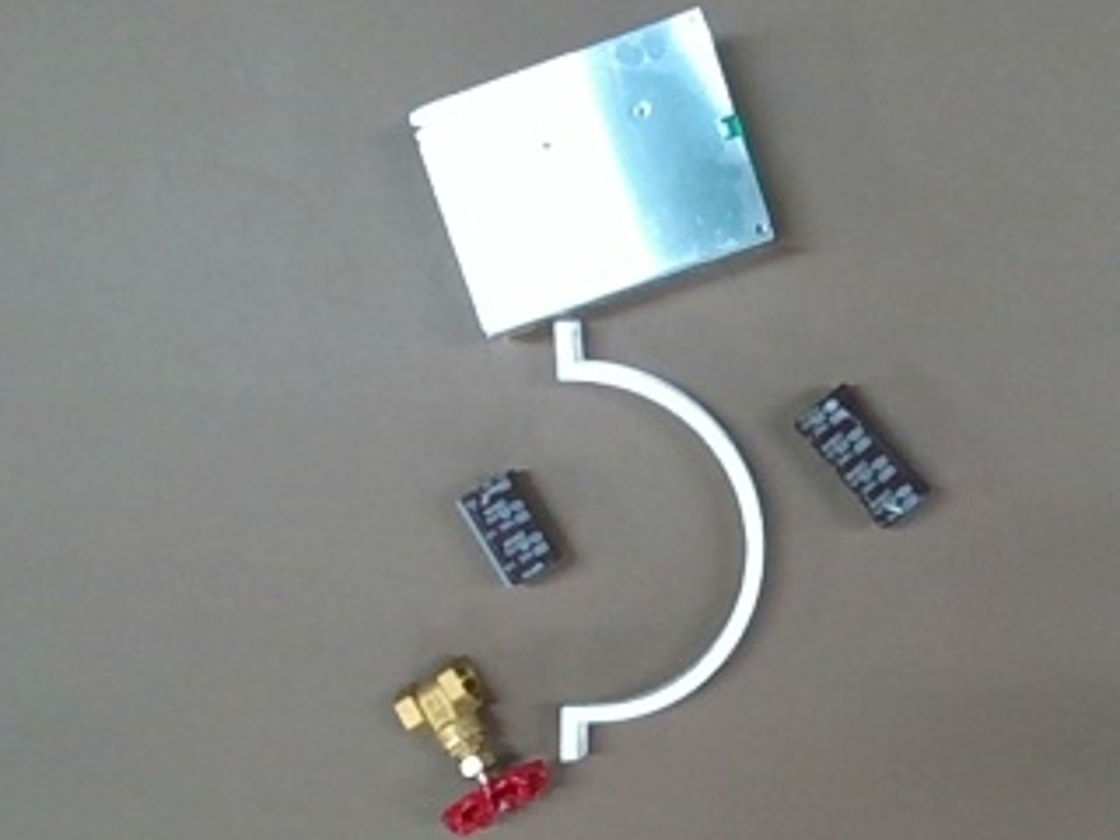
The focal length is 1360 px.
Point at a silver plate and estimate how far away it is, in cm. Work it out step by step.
Pixel: (593, 173)
Edges: (449, 225), (740, 122)
Apparent span = √((740 − 449)² + (225 − 122)²) = 309 px
Physical span ≈ 12.9 cm
Distance = focal length × physical span ÷ apparent span = 1360 × 12.9 ÷ 309 = 56.8 cm
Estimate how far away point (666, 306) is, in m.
0.61
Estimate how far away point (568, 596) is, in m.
0.63
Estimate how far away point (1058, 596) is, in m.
0.62
